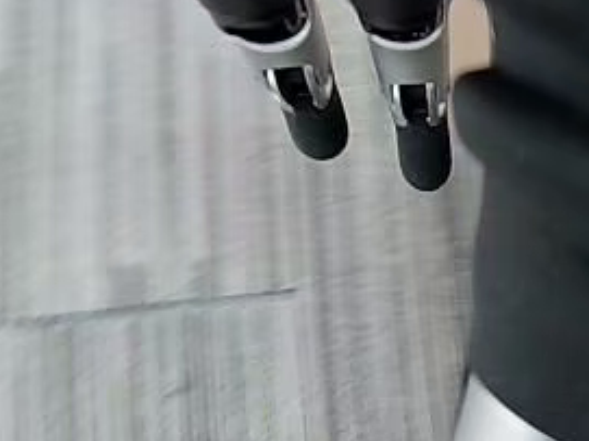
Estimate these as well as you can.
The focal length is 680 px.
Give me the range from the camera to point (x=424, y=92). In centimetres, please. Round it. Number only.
16
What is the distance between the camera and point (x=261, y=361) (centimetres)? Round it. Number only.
63
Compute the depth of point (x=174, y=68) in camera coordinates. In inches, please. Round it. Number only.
30
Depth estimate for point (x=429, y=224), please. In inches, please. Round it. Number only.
25
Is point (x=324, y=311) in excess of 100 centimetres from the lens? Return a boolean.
false
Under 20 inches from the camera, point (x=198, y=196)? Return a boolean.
false
